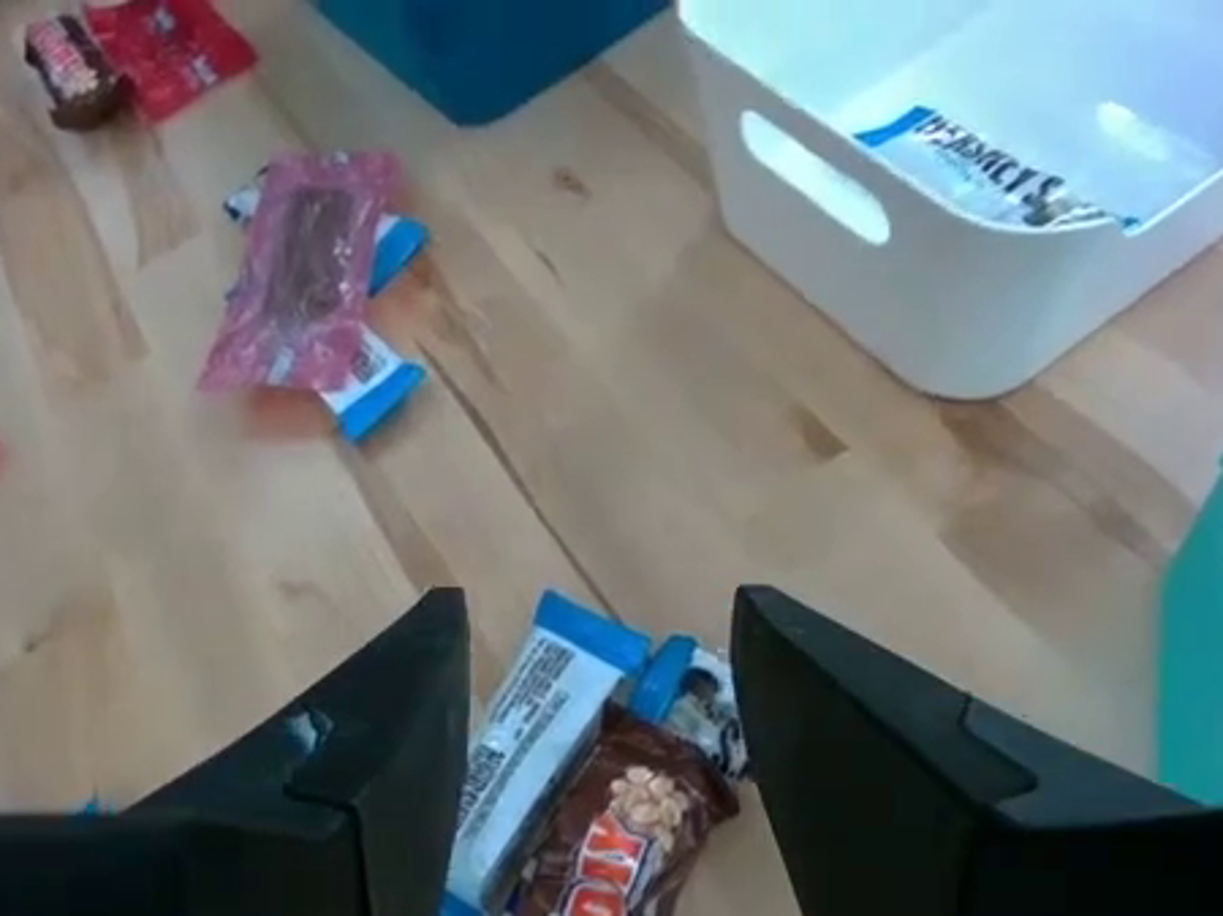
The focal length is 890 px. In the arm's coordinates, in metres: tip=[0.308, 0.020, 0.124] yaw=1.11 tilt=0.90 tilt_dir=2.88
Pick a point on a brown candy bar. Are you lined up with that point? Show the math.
Brown candy bar: pixel (648, 797)
Spot straight below the gripper: (710, 803)
Gap right in the picture ≈ -0.014 m
Gap up in the picture ≈ 0.002 m
Picture right, in the arm's axes = (cos(yaw), sin(yaw)) = (cos(1.11), sin(1.11)) = (0.445, 0.896)
Picture up, in the arm's axes = (-sin(yaw), cos(yaw)) = (-0.896, 0.445)
Move = gap right * picture right + gap up * picture up = -0.014 * (0.445, 0.896) + 0.002 * (-0.896, 0.445) = (-0.008, -0.012) m
Target = tip + move = (0.308, 0.020) + (-0.008, -0.012) = (0.300, 0.008) m
Length of the move = sqrt((-0.008)^2 + (-0.012)^2) = 0.014 m
Lined up (within 0.02 m)? 0.014 < 0.02, so yes
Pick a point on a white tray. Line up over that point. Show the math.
White tray: pixel (963, 294)
Spot straight below the gripper: (710, 803)
Gap right in the picture ≈ 0.078 m
Gap up in the picture ≈ 0.116 m
Picture right, in the arm's axes = (cos(yaw), sin(yaw)) = (cos(1.11), sin(1.11)) = (0.445, 0.896)
Picture up, in the arm's axes = (-sin(yaw), cos(yaw)) = (-0.896, 0.445)
Move = gap right * picture right + gap up * picture up = 0.078 * (0.445, 0.896) + 0.116 * (-0.896, 0.445) = (-0.069, 0.122) m
Target = tip + move = (0.308, 0.020) + (-0.069, 0.122) = (0.239, 0.142) m
Length of the move = sqrt((-0.069)^2 + 0.122^2) = 0.140 m
Lined up before moving (within 0.02 m)? 0.140 >= 0.02, so no
